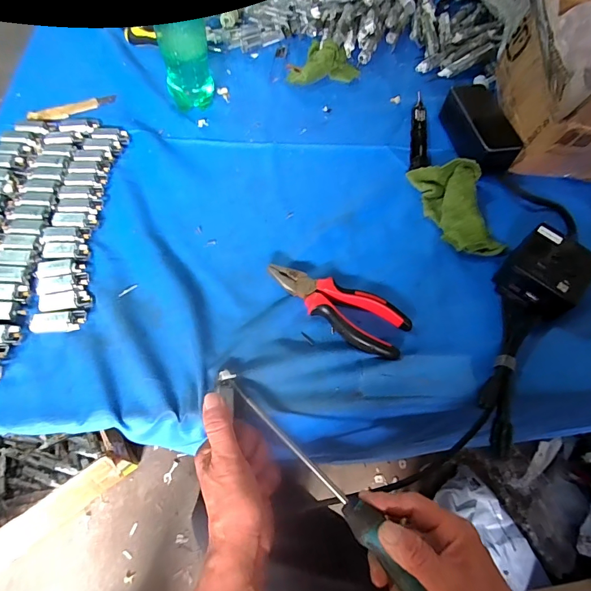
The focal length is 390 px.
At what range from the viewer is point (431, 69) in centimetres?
62.2

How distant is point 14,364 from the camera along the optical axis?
36.3 cm

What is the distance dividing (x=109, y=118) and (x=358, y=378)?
0.470 metres

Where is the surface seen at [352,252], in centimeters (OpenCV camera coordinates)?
(6.6, -5.0, 45.0)

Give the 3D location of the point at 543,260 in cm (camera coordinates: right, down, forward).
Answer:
(25.7, -3.7, 40.3)

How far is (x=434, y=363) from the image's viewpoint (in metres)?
0.393

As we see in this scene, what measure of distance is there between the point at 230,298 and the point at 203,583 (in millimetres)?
243

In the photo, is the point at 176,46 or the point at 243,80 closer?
the point at 176,46

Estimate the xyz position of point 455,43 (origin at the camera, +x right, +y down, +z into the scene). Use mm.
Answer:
(262, -412, 637)

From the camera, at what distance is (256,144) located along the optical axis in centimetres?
52.3

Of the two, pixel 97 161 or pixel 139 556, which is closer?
pixel 97 161

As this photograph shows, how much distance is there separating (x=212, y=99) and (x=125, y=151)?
154 mm

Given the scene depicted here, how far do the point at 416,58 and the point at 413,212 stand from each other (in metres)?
0.328

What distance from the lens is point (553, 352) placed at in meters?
0.404

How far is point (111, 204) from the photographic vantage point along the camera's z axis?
45.6 centimetres

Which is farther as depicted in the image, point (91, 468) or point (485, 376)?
point (91, 468)

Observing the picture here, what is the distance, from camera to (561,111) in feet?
1.401

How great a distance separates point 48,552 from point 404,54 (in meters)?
1.182

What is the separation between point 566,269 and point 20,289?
1.811 feet

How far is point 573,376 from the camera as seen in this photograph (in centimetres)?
40.1

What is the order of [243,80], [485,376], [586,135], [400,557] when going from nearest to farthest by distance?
[400,557]
[485,376]
[586,135]
[243,80]

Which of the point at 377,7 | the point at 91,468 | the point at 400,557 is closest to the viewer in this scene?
the point at 400,557

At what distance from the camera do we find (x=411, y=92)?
1.957 ft
